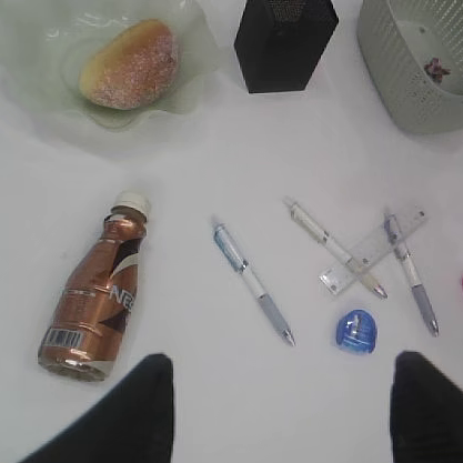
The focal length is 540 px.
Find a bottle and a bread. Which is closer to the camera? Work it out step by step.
Bottle: pixel (79, 346), depth ≈ 41.4 cm
Bread: pixel (129, 74), depth ≈ 52.8 cm
Compare the depths: 41.4 < 52.8
Closer to the camera: bottle
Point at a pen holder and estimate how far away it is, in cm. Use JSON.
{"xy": [284, 36], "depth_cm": 55.5}
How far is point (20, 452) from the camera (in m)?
0.428
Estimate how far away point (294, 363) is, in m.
0.516
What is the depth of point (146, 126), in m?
0.573
